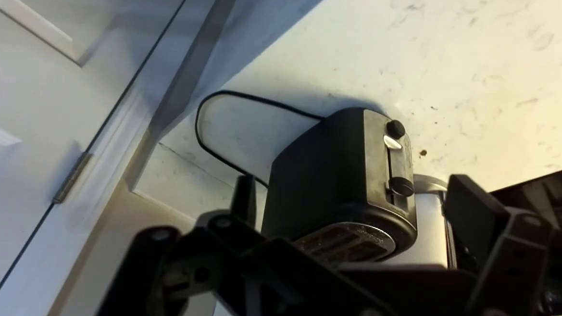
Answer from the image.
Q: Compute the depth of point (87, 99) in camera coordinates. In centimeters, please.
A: approx. 64.1 centimeters
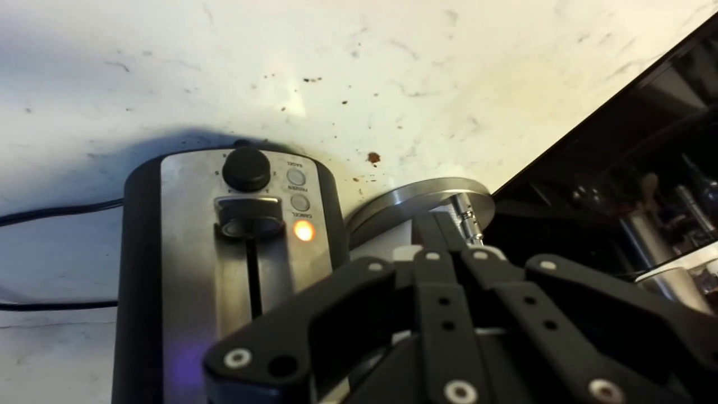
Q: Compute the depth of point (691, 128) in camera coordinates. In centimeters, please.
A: approx. 123.7 centimeters
